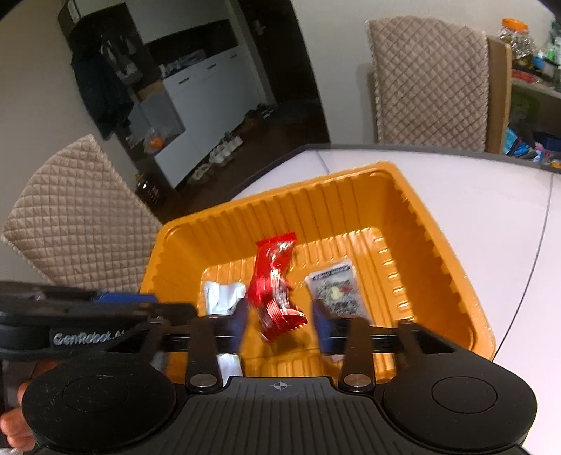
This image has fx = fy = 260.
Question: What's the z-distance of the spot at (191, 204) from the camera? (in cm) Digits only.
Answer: 191.2

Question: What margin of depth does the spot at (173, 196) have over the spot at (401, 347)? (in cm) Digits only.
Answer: 199.0

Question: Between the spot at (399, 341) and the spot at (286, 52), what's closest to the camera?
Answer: spot at (399, 341)

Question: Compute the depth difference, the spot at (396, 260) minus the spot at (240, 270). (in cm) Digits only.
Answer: -5.9

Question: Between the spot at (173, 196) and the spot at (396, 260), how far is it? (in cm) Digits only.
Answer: 212.3

